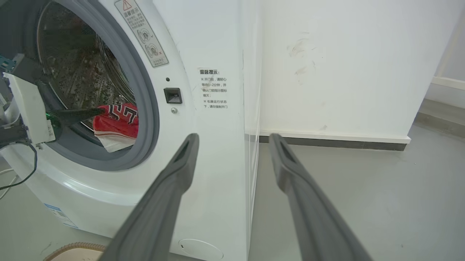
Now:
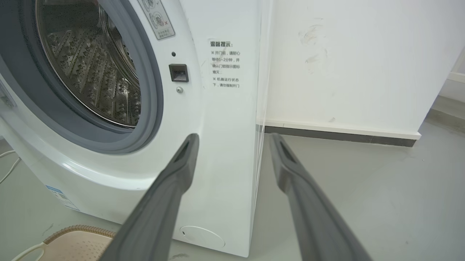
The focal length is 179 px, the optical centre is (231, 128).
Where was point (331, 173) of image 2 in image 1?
[325, 179]
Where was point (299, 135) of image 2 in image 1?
[293, 143]
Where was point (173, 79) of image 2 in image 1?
[167, 101]
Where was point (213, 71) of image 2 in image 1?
[204, 95]
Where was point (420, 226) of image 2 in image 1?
[414, 228]
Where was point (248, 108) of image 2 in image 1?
[237, 126]
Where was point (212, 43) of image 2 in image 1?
[201, 71]
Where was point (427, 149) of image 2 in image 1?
[418, 152]
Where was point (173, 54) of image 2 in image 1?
[168, 79]
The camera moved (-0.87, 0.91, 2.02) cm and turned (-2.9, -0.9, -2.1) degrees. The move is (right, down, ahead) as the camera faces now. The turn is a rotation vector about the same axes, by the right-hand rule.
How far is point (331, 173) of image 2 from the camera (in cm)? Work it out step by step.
In image 1: (325, 179)
Lens distortion: small
Corrected for the turn = (325, 179) rotated by (2.9, 0.9, 2.1) degrees = (326, 173)
Disparity in x = 326 - 331 = -5 px, too small to triangulate
Depth by eye ~ 70.5 cm
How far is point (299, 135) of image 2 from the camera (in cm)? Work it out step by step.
In image 1: (293, 143)
Lens distortion: small
Corrected for the turn = (293, 143) rotated by (2.9, 0.9, 2.1) degrees = (296, 136)
Disparity in x = 296 - 299 = -3 px, too small to triangulate
Depth by eye ~ 90.9 cm
